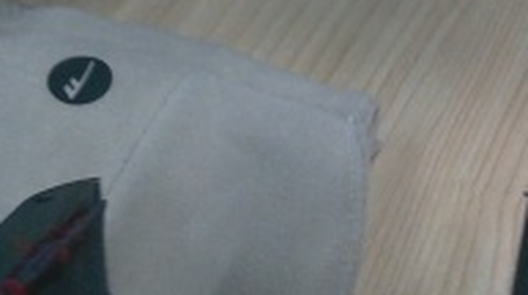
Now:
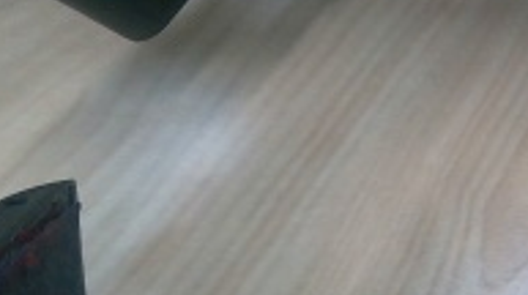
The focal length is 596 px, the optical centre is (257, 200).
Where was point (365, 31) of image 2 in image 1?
[371, 38]
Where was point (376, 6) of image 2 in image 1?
[381, 10]
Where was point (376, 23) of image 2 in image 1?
[382, 28]
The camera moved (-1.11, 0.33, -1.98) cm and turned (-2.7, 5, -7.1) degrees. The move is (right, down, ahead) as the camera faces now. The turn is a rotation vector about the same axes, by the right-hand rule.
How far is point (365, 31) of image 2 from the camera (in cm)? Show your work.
Match in image 1: (371, 38)
Lens distortion: small
Corrected for the turn = (371, 38) rotated by (2.7, -5, 7.1) degrees = (340, 22)
Parallax in x = 340 − 365 = -25 px
Pixels from centre = 340 − 257 = 83 px
Depth = (focal length × move right − pixels from centre × move ahead) ÷ parallax = (596 × (-1.11) − 83 × (-1.98)) ÷ (-25) = (-661.56 − (-164.34)) ÷ (-25) = -497.22 ÷ (-25) = 19.9 cm
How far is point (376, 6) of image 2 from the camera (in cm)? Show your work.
Match in image 1: (381, 10)
Lens distortion: small
Corrected for the turn = (381, 10) rotated by (2.7, -5, 7.1) degrees = (353, -4)
Parallax in x = 353 − 376 = -23 px
Pixels from centre = 353 − 257 = 96 px
Depth = (focal length × move right − pixels from centre × move ahead) ÷ parallax = (596 × (-1.11) − 96 × (-1.98)) ÷ (-23) = (-661.56 − (-190.08)) ÷ (-23) = -471.48 ÷ (-23) = 20.5 cm
